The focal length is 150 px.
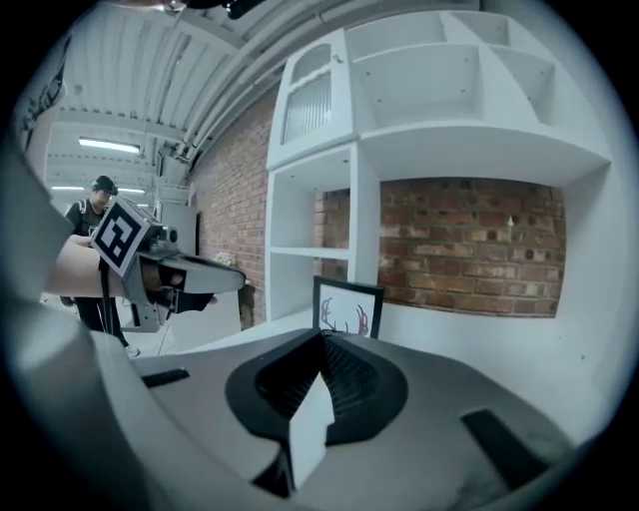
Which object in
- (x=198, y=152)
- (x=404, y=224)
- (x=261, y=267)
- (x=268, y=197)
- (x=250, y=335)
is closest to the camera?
(x=250, y=335)

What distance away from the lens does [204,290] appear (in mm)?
149

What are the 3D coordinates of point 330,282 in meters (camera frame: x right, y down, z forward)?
(0.022, 0.065, 0.314)

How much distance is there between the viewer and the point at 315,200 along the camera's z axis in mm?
612

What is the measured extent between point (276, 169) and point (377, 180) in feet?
1.067

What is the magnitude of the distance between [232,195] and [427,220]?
1.498 m

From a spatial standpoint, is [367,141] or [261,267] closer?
[367,141]

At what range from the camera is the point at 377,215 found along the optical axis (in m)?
0.442

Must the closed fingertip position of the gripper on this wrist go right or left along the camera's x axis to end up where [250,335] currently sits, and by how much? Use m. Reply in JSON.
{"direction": "left", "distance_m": 0.201}

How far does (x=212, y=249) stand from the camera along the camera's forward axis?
1562 millimetres

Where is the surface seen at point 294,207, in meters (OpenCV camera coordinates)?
(-0.094, -0.160, 0.516)

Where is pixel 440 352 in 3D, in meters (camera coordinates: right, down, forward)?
(0.322, 0.270, 0.295)

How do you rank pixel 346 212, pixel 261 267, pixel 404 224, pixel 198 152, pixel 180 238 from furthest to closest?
pixel 198 152
pixel 180 238
pixel 261 267
pixel 346 212
pixel 404 224

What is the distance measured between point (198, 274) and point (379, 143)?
40.5 cm

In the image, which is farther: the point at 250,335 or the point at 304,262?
the point at 304,262

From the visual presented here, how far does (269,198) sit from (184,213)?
2149mm

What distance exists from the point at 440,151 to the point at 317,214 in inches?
21.85

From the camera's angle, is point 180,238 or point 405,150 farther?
point 180,238

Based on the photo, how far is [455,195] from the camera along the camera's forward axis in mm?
405

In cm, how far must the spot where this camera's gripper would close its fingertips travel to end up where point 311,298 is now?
54.2

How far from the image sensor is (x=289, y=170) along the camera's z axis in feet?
1.334

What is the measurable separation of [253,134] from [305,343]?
1.601 m

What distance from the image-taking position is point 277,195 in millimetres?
450

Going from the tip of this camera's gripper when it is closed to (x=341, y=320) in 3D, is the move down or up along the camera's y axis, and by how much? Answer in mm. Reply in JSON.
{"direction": "down", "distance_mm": 94}

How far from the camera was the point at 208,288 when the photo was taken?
0.501 ft

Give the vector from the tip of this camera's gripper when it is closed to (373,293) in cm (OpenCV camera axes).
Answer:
(10.5, 2.4, 15.7)

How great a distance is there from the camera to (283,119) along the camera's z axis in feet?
1.293
